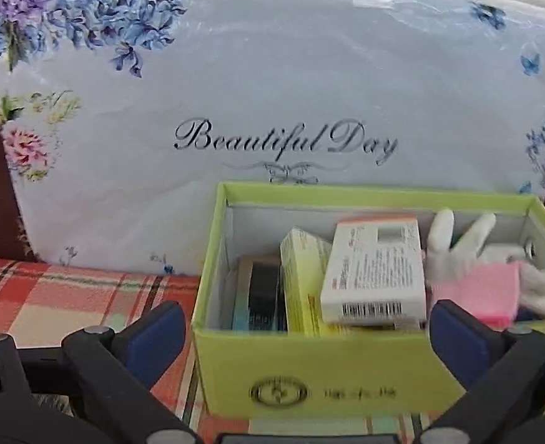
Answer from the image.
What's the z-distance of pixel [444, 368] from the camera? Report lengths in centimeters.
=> 25.9 cm
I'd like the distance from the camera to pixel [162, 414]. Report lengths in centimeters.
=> 7.0 cm
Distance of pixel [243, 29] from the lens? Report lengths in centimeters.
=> 30.7 cm
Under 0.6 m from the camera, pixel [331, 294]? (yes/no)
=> Yes
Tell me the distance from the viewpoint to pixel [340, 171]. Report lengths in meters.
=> 0.365 m
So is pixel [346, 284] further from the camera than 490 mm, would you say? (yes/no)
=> No
